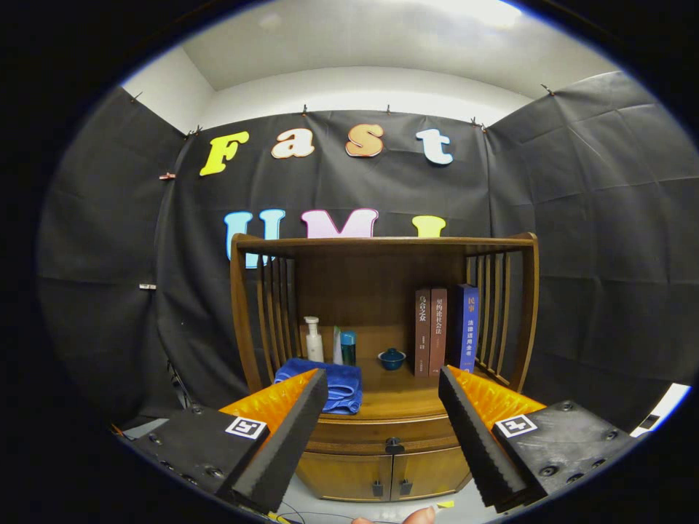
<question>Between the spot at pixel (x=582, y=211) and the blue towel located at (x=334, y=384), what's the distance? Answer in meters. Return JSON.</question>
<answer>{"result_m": 1.077}</answer>
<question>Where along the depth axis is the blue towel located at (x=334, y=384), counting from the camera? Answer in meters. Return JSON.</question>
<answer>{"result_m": 0.420}</answer>
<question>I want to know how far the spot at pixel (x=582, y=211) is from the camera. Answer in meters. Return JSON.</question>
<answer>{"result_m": 0.573}</answer>
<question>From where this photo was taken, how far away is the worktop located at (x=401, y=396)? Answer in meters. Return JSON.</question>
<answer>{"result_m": 0.442}</answer>
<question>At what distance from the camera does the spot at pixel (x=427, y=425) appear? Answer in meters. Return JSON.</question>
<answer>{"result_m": 0.333}</answer>
